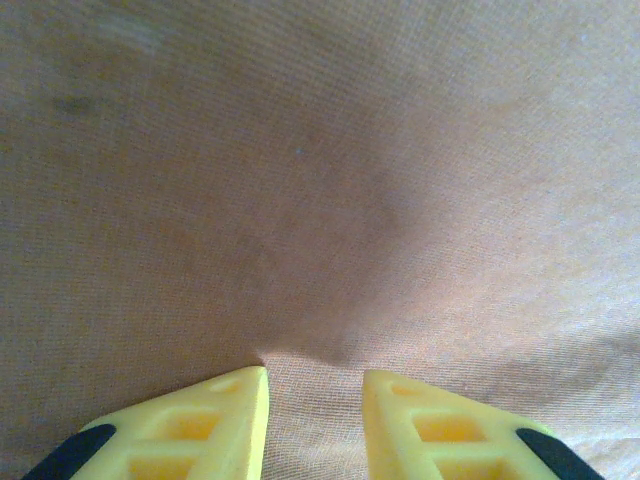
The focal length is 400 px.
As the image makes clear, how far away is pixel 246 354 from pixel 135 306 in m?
0.027

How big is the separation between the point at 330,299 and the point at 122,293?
0.045 m

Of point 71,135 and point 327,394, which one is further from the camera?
point 327,394

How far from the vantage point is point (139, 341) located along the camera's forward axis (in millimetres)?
82

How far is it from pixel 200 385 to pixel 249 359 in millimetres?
16

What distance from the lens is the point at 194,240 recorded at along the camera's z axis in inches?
3.12

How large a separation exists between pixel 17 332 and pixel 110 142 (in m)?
0.040

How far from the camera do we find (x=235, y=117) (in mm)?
72

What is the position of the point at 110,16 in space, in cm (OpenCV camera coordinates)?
(-3.2, -3.6, 6.2)

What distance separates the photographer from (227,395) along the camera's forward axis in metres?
0.076

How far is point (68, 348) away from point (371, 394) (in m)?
0.062

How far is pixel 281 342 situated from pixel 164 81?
0.199 feet

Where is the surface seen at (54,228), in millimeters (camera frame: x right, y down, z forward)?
(-46, -3, 69)

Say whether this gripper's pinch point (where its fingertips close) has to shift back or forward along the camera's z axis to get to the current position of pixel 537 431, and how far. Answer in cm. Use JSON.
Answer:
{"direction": "back", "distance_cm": 3.1}

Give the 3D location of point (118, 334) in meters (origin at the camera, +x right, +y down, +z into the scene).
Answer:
(-0.040, 0.019, 0.080)

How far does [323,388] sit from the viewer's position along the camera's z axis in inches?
3.89

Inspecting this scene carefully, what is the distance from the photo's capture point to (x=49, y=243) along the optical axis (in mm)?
70

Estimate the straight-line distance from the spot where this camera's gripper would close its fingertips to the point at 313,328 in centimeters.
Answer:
1.4

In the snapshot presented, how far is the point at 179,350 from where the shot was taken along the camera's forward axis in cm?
8.6

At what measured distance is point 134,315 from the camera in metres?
0.080

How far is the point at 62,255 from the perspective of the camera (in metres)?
0.071

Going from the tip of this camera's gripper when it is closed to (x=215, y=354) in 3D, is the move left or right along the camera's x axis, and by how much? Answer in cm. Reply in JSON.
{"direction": "left", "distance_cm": 2.3}

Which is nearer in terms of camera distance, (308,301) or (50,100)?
(50,100)

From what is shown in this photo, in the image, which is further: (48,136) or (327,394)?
(327,394)

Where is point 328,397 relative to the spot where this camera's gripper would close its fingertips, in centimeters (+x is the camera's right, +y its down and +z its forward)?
(0.3, 0.5, 0.6)
